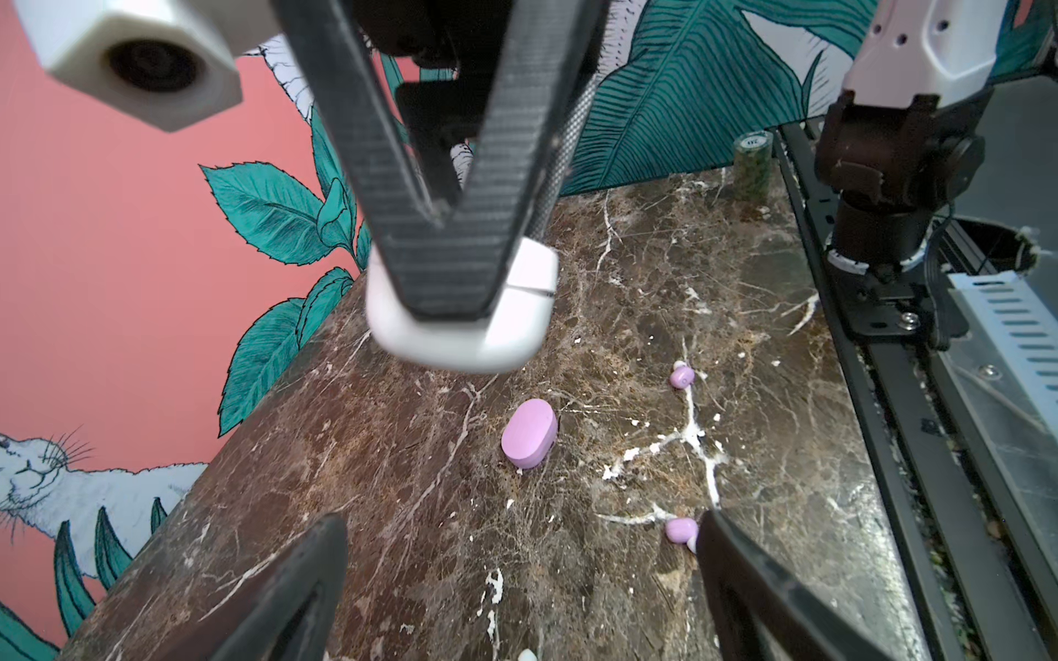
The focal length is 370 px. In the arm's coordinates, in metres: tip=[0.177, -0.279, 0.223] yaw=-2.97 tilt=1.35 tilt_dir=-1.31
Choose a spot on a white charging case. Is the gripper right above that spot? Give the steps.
White charging case: pixel (458, 332)
Where the gripper would land: below the picture
Gap right in the picture: about 0.013 m
Gap up in the picture: about 0.008 m
Picture right, in the arm's axes = (cos(yaw), sin(yaw)) = (cos(-2.97), sin(-2.97)) = (-0.985, -0.171)
Picture up, in the arm's axes = (-sin(yaw), cos(yaw)) = (0.171, -0.985)
Move = gap right * picture right + gap up * picture up = 0.013 * (-0.985, -0.171) + 0.008 * (0.171, -0.985) = (-0.011, -0.010) m
Target = tip + move = (0.177, -0.279) + (-0.011, -0.010) = (0.166, -0.289) m
Distance to move = sqrt((-0.011)^2 + (-0.010)^2) = 0.015 m
Lined up (within 0.02 m)? 0.015 < 0.02, so yes
